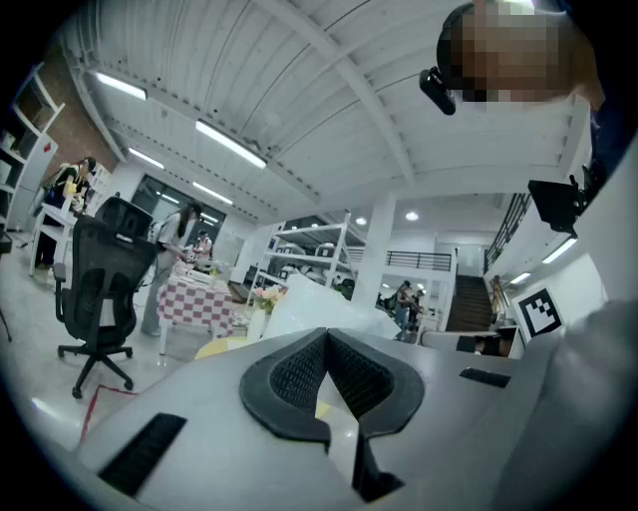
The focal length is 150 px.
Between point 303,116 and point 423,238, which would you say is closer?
point 303,116

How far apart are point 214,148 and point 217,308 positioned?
3011 mm

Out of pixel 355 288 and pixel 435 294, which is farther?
pixel 435 294

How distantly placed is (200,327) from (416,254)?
27.011 feet

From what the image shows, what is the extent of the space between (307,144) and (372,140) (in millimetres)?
914

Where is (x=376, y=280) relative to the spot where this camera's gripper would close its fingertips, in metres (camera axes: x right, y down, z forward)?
(0.638, 0.279, 1.686)

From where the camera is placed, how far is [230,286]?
14.667ft

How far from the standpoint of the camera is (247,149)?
5.709 ft

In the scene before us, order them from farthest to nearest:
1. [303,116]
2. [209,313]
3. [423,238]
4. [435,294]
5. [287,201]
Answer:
1. [423,238]
2. [435,294]
3. [287,201]
4. [303,116]
5. [209,313]

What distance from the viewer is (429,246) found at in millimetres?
6616

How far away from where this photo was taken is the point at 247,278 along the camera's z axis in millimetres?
5393

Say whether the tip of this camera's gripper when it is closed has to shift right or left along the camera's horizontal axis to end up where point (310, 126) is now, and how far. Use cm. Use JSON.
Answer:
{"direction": "left", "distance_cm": 18.1}

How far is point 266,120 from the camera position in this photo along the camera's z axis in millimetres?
1310

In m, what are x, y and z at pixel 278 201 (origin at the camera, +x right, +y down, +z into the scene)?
(-1.219, -1.425, 3.839)

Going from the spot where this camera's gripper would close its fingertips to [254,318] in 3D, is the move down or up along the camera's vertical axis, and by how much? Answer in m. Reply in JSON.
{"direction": "down", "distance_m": 0.282}

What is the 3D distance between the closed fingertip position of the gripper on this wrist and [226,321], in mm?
1619

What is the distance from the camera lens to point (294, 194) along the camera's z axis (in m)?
3.309

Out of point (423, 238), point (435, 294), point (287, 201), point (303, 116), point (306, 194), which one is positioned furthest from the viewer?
point (423, 238)

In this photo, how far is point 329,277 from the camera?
5.172 ft

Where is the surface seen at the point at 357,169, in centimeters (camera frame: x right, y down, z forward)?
(51.4, -131.3, 212.6)

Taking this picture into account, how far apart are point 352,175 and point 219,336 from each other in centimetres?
280.8

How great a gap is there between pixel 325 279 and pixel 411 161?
1973 millimetres

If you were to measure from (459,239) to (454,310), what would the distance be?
495.1 centimetres

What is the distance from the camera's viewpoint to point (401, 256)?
24.030 feet

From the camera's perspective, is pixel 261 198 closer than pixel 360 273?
No

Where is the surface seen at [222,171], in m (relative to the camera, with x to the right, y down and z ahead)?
(-2.424, -1.989, 2.954)

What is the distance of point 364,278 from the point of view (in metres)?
1.822
